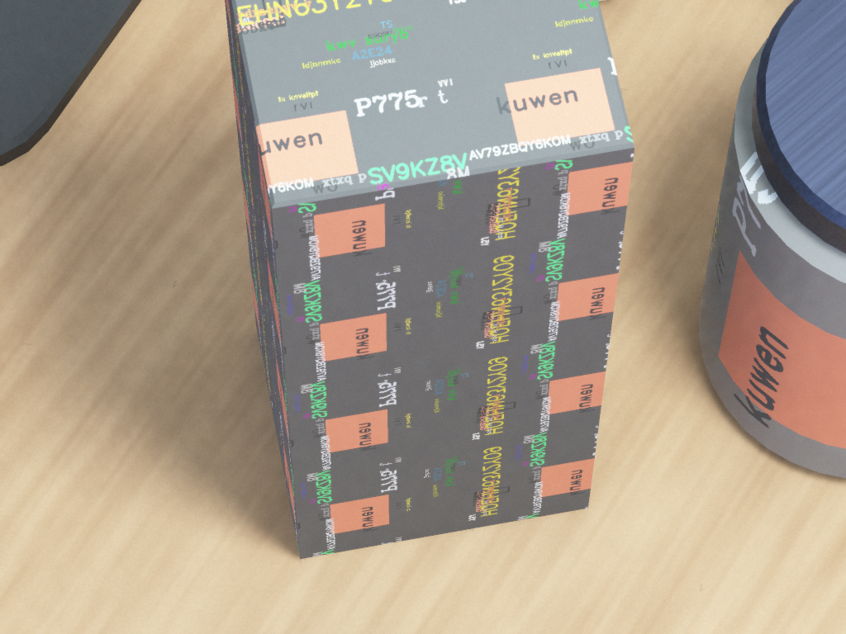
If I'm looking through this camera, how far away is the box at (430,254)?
Estimated at 730 mm.

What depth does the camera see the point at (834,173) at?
775 mm or so.

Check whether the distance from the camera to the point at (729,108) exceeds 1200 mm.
no

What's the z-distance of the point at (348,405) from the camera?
Depth: 795 mm.

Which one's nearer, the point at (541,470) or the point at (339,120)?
the point at (339,120)

